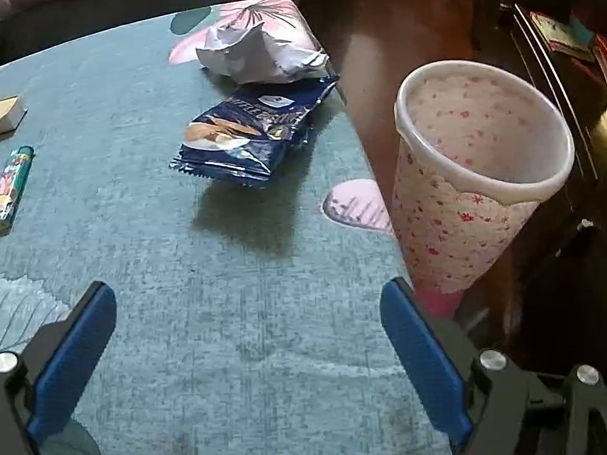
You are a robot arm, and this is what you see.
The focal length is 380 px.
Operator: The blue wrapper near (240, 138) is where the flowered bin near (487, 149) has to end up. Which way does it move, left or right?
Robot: Left
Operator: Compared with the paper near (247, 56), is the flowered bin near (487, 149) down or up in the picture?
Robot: Down
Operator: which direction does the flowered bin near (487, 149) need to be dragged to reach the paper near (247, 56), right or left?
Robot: Left
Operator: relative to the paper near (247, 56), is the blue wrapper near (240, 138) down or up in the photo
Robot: Down
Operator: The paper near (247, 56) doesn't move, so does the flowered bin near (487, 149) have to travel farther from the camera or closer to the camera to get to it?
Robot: Closer
